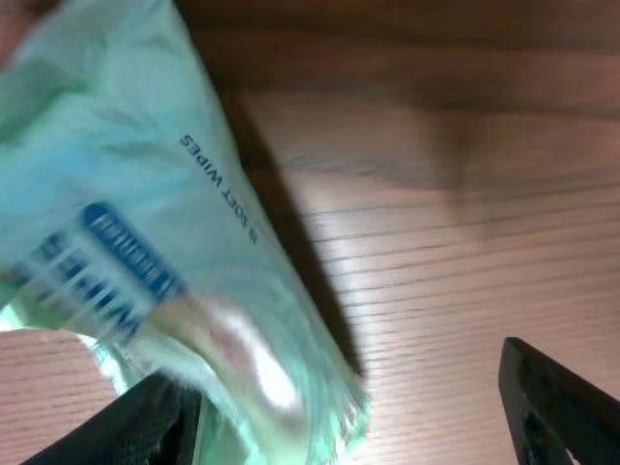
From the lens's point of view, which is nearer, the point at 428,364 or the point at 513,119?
the point at 513,119

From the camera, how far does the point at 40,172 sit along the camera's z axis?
0.06 m

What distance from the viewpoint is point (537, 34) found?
0.301 ft

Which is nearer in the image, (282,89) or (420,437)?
(282,89)

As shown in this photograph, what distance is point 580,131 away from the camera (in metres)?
0.10

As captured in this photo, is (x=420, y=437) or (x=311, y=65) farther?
(x=420, y=437)

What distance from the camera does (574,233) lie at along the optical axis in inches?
4.64

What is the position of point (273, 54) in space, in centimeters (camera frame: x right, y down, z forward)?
(-0.8, -3.8, 9.0)

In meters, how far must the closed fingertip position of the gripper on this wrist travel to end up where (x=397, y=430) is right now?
0.07

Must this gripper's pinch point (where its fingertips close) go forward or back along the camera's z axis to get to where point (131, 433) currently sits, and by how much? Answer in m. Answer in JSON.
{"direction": "back", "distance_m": 0.025}

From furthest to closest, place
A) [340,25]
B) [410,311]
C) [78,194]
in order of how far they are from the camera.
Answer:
1. [410,311]
2. [340,25]
3. [78,194]

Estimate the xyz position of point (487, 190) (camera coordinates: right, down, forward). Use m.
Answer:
(0.048, -0.011, 0.109)

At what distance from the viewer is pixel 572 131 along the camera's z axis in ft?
0.34

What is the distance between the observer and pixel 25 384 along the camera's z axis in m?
0.13

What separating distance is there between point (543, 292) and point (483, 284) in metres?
0.02

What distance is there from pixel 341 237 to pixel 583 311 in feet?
0.29

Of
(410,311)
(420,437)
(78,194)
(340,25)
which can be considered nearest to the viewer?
(78,194)

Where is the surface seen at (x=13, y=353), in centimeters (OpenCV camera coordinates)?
(-8.2, 3.3, 12.1)

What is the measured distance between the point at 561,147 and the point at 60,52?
0.369ft

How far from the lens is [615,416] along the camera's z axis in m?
0.06

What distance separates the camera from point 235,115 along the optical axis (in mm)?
95

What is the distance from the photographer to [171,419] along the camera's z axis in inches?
3.25

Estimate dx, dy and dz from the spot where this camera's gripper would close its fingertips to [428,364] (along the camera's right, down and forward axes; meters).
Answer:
(0.033, 0.009, 0.042)

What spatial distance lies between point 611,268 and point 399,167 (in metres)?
0.08

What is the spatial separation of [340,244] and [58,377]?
0.09 meters

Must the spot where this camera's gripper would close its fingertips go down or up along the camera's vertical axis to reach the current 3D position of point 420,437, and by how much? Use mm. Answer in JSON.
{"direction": "down", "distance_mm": 42}

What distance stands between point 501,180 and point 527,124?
15mm
